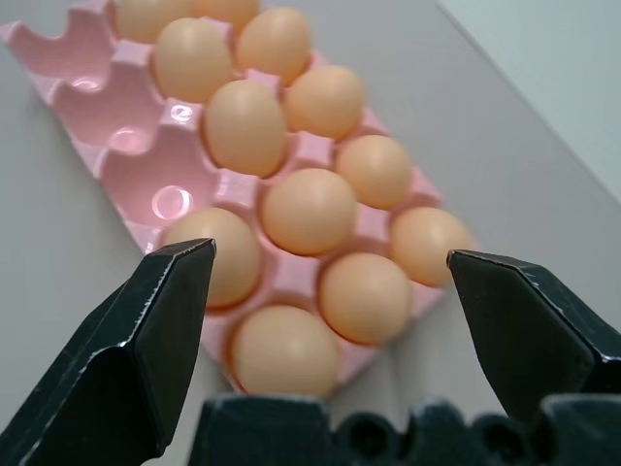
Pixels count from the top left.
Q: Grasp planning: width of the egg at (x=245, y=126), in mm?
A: About 39 mm.
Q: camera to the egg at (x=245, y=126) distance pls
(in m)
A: 0.173 m or so.
